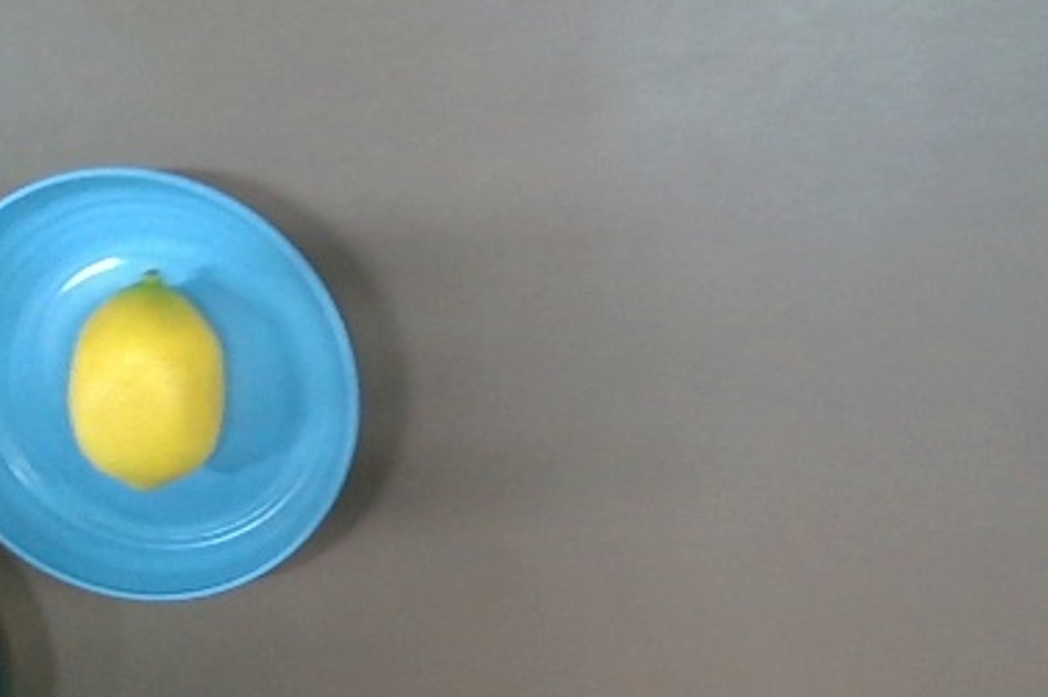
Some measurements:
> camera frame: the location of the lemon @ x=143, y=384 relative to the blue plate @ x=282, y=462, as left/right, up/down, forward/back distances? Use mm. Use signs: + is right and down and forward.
(-41, -35, -59)
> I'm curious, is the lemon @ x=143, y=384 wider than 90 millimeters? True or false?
false
